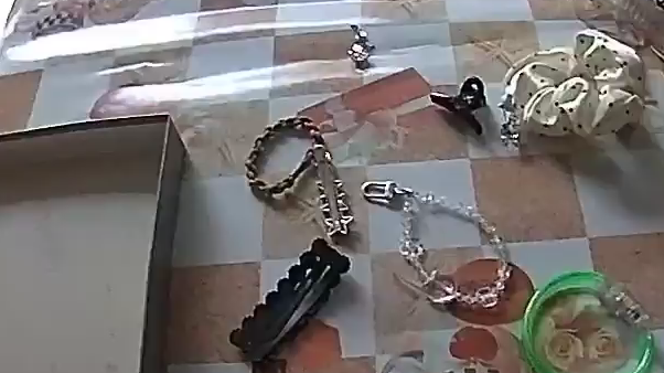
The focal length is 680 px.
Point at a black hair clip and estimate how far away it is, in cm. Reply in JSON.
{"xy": [296, 298], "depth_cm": 38.7}
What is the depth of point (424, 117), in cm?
45.4
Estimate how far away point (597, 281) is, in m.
0.385
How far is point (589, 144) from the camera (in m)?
0.443
